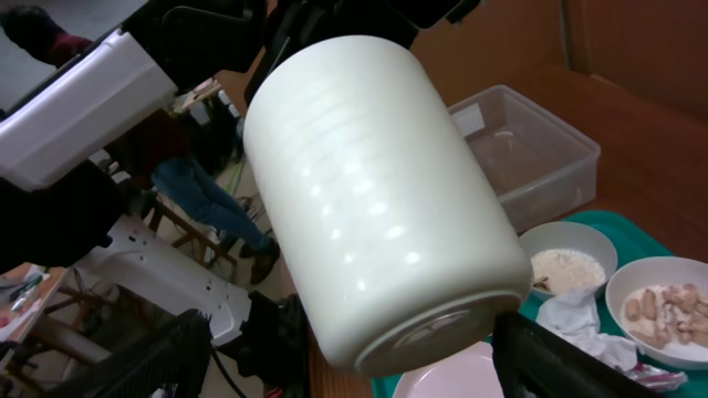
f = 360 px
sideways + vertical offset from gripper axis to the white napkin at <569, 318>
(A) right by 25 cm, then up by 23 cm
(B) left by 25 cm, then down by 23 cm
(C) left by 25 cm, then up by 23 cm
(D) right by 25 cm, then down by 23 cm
D
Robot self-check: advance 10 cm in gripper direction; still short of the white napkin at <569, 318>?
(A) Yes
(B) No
A
